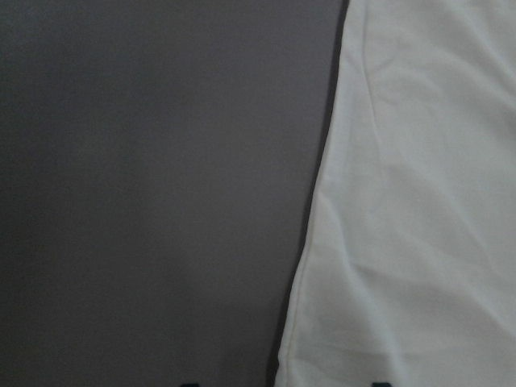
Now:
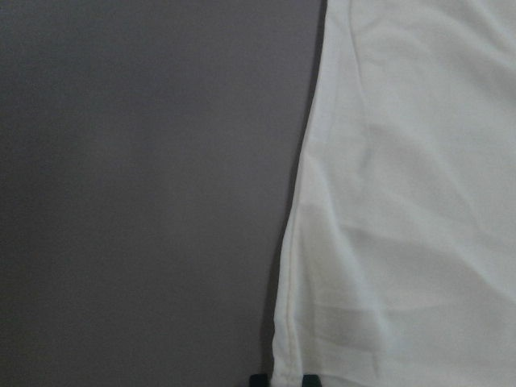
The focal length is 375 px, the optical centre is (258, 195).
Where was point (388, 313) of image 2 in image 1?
[402, 356]
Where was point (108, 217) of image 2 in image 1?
[119, 253]
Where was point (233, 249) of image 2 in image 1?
[246, 288]
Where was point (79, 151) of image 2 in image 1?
[91, 185]
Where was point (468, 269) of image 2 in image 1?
[481, 312]
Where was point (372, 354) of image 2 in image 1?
out of view
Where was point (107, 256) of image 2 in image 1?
[118, 294]
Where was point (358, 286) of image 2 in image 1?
[372, 328]
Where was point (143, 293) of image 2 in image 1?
[154, 332]
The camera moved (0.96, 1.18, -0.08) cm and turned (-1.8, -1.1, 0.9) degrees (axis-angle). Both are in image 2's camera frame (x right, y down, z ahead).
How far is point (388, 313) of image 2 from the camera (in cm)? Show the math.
In image 1: (402, 356)
Lens distortion: small
Without the rotation = (402, 356) rotated by (1.8, 1.1, -0.9) degrees = (411, 341)
Shift in y = 341 - 313 = 28 px
Pixels from centre = 341 - 195 = 146 px
Depth = (focal length × move down - pixels from centre × move ahead) / shift = (375 × 1.18 - 146 × (-0.08)) / 28 = (442.5 - (-11.68)) / 28 = 454.18 / 28 = 16.2 cm
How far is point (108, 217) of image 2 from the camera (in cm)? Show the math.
In image 1: (119, 253)
Lens distortion: small
Without the rotation = (119, 253) rotated by (1.8, 1.1, -0.9) degrees = (129, 243)
Shift in y = 243 - 217 = 26 px
Pixels from centre = 243 - 195 = 48 px
Depth = (focal length × move down - pixels from centre × move ahead) / shift = (375 × 1.18 - 48 × (-0.08)) / 26 = (442.5 - (-3.84)) / 26 = 446.34 / 26 = 17.2 cm
